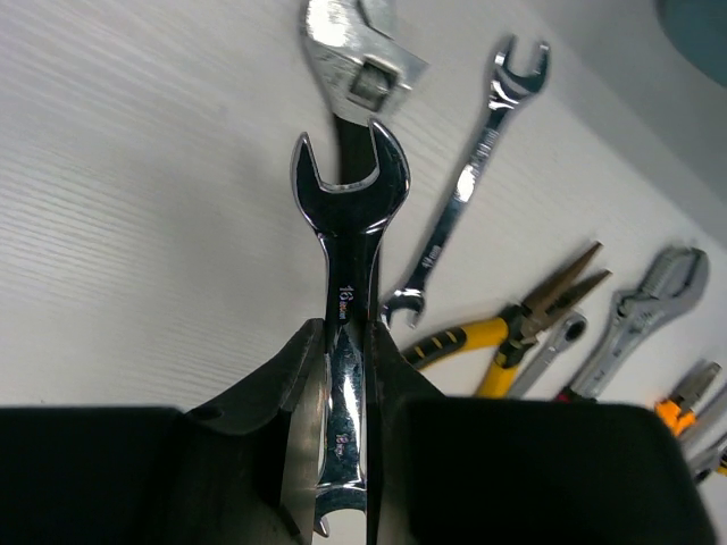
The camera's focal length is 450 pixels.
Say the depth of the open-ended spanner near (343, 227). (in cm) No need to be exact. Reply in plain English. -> The distance from the camera to the open-ended spanner near (343, 227) is 13 cm.
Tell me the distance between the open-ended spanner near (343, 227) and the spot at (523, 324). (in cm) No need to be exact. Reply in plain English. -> Straight-line distance, the open-ended spanner near (343, 227) to the spot at (523, 324): 17 cm.
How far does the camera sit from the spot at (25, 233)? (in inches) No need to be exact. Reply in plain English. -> In this image, the depth of the spot at (25, 233) is roughly 6 in.
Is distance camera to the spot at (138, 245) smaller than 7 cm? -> no
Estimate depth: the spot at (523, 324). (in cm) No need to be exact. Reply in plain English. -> Seen from the camera, the spot at (523, 324) lies at a depth of 26 cm.
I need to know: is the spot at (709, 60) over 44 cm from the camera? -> no
